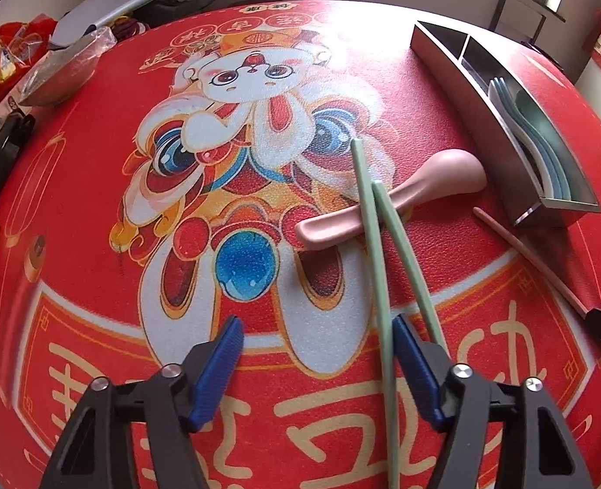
Measured from the camera, the spot at pixel (x=319, y=432) is 10 cm away.
Measured from the camera, the spot at pixel (x=354, y=446) is 10 cm away.
Measured from the camera, the spot at pixel (x=112, y=100) is 23 cm away.
Measured from the camera, the spot at pixel (x=111, y=408) is 5 cm away.
Measured from the camera, the spot at pixel (x=481, y=110) is 15 cm away.
Measured from the camera, the spot at pixel (x=361, y=455) is 10 cm away.
